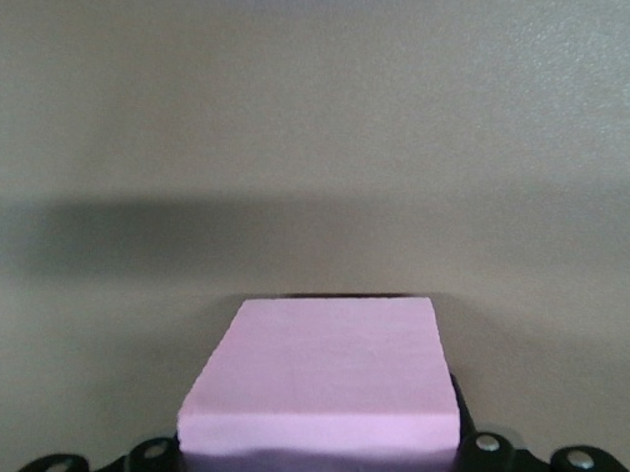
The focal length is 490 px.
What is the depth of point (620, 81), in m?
0.16
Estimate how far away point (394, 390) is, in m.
0.11
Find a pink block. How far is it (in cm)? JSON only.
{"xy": [319, 408], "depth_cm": 10.1}
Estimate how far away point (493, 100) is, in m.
0.16
